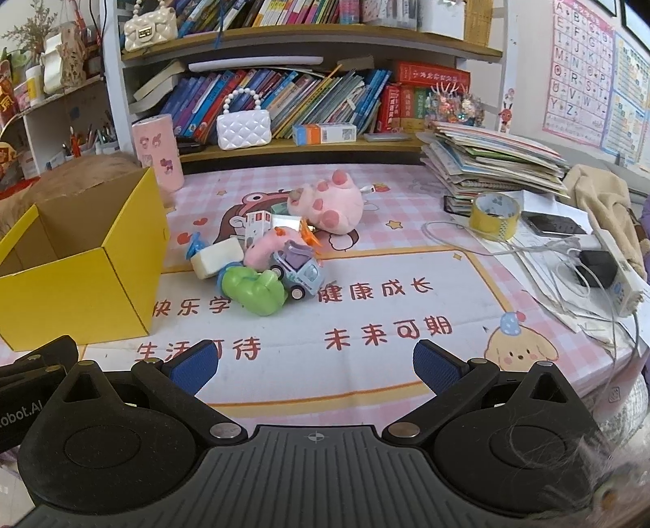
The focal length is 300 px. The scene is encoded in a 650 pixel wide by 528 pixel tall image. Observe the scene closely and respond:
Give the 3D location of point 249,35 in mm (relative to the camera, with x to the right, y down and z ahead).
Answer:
(-145, -526, 523)

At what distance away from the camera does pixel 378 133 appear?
2.373 feet

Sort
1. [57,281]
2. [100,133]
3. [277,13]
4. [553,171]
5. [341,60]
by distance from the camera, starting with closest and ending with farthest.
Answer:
[57,281]
[553,171]
[277,13]
[341,60]
[100,133]

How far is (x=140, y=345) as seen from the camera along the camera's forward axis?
285 mm

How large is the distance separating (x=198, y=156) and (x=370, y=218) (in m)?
0.456

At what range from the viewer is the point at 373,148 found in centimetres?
68.8

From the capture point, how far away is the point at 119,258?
24.7 cm

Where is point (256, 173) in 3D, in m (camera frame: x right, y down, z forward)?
(-0.127, -0.215, 0.645)

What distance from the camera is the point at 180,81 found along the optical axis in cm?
60.2

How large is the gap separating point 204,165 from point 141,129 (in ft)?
0.719

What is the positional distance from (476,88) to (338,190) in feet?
2.217

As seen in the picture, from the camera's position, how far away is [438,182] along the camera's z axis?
607 mm

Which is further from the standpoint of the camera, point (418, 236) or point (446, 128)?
point (446, 128)

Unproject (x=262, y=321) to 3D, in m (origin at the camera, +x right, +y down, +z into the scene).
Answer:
(-0.055, 0.054, 0.316)

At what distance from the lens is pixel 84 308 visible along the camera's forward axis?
0.249 meters

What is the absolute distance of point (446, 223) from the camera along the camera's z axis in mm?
470

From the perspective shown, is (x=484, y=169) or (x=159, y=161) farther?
(x=159, y=161)

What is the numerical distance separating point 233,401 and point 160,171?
0.504 metres

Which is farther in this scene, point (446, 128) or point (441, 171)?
point (441, 171)

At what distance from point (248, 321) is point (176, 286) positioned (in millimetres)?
120

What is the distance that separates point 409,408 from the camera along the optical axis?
0.767 ft

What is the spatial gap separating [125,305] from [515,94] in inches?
51.26

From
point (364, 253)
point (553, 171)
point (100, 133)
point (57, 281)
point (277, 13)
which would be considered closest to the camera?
point (57, 281)
